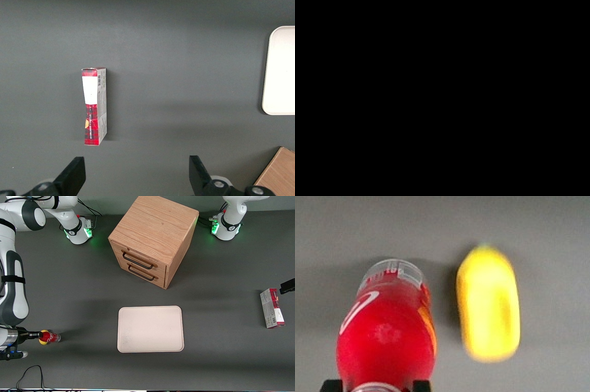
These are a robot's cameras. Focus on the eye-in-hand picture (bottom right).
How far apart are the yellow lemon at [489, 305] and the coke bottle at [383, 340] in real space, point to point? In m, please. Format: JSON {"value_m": 0.13}
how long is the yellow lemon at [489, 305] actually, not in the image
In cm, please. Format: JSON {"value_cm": 9}
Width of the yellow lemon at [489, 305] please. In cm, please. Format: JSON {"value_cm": 4}
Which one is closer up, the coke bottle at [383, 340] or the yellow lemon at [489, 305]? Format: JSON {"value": "coke bottle"}
